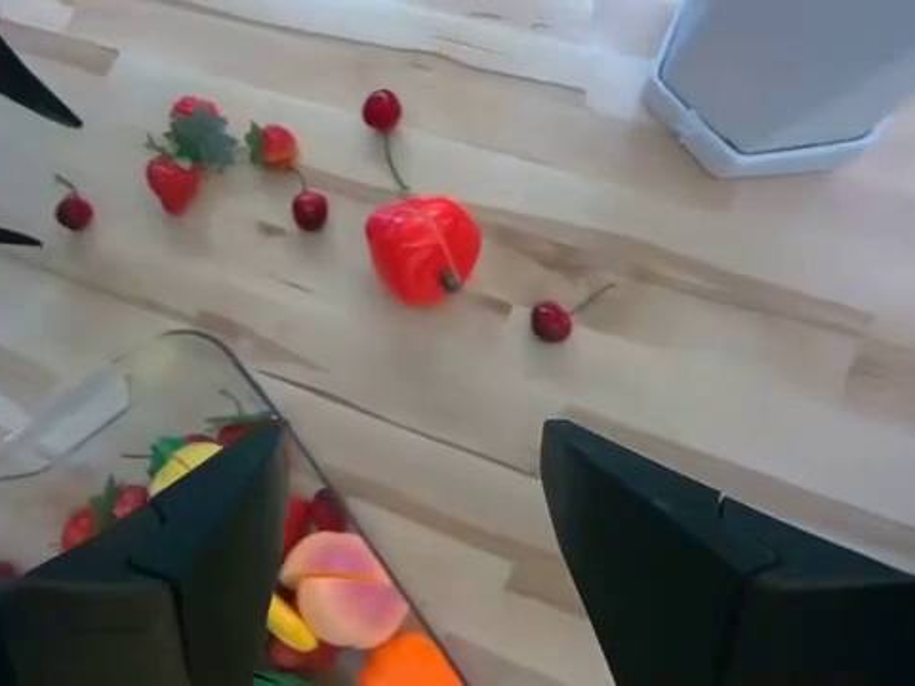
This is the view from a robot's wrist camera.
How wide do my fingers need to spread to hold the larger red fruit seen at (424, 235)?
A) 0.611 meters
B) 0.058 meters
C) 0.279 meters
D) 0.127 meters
B) 0.058 meters
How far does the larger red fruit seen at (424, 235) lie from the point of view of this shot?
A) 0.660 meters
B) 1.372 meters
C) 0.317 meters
C) 0.317 meters
